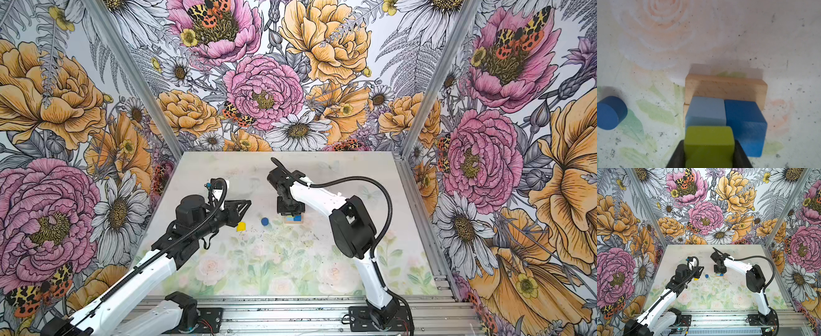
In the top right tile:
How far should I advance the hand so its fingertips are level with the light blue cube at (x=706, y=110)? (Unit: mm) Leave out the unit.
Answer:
20
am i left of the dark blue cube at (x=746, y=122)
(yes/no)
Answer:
yes
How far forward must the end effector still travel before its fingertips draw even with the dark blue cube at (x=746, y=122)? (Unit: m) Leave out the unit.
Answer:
0.010
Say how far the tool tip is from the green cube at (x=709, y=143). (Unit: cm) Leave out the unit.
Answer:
1.7
